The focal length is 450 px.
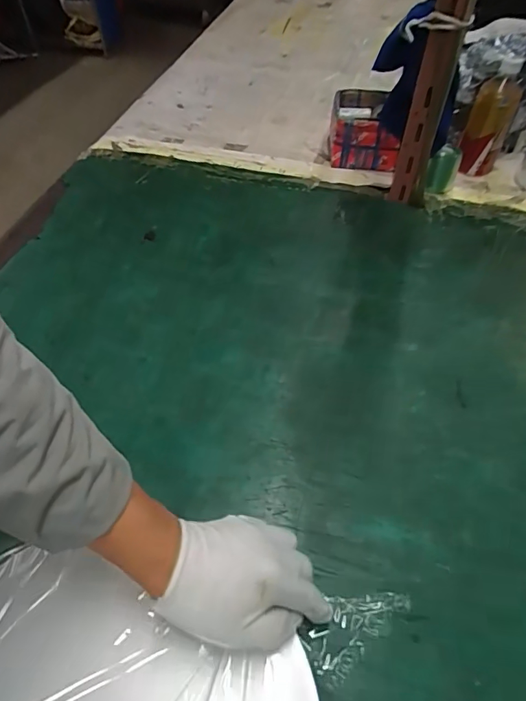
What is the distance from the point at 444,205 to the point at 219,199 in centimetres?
36.9

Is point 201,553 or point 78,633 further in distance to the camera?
point 78,633

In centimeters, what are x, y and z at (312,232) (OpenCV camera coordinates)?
(7.6, -18.1, 68.9)

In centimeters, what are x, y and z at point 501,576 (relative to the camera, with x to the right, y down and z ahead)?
(21.7, 20.5, 40.7)

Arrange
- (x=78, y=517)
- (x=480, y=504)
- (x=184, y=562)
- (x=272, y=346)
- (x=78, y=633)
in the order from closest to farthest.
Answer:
1. (x=78, y=517)
2. (x=184, y=562)
3. (x=78, y=633)
4. (x=480, y=504)
5. (x=272, y=346)

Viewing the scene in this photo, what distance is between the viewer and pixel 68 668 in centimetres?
36.6

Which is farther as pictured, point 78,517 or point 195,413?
point 195,413

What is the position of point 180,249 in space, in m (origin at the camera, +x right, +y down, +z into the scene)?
(-0.126, -0.154, 0.681)

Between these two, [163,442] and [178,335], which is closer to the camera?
[163,442]

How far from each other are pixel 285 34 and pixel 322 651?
132.7cm

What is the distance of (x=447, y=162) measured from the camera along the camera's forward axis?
2.308ft

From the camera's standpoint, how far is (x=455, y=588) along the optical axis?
1.323 feet

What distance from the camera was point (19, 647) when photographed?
37.5 centimetres

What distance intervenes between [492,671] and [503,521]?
12.5 cm

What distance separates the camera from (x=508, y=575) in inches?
15.99

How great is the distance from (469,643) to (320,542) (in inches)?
5.70

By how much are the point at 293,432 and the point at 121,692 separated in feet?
0.90

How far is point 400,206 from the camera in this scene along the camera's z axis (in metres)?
0.71

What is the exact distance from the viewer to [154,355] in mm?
573

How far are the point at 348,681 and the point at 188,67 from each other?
3.798 ft

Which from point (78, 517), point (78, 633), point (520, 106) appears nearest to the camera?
point (78, 517)

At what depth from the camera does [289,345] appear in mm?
576

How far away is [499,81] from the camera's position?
25.79 inches
